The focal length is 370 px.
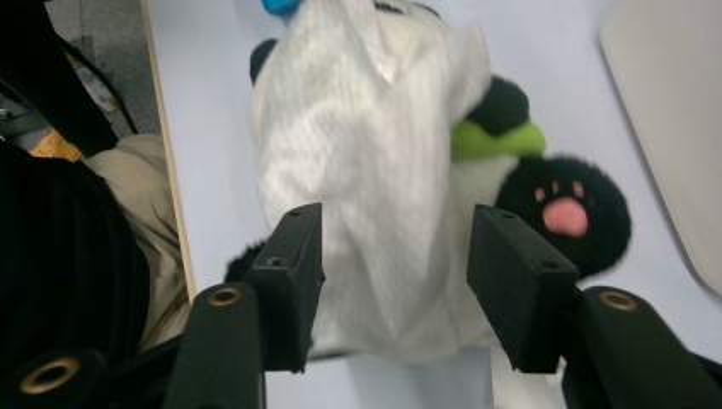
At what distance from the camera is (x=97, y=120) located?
1.812 ft

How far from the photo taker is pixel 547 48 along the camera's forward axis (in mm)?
311

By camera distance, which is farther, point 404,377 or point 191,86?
point 191,86

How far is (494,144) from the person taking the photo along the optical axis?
16.1cm

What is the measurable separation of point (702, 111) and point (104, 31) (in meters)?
1.633

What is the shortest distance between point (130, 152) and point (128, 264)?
140mm

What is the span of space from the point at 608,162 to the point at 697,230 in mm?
68

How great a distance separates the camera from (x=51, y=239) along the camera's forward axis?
0.312 metres

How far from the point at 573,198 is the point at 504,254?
6.0 centimetres

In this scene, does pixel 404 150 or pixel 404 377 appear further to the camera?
pixel 404 377

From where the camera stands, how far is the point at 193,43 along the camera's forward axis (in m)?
0.338

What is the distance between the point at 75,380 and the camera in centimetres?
5.2

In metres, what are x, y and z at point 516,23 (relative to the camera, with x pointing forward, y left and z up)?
(0.324, -0.138, 0.160)

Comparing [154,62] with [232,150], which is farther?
[154,62]

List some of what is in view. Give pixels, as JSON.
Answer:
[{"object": "tissue", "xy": [366, 128]}]

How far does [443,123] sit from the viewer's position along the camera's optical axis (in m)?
0.105

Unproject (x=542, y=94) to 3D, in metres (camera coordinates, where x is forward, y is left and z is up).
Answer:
(0.294, -0.145, 0.088)

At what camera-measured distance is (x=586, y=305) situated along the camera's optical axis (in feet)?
0.213
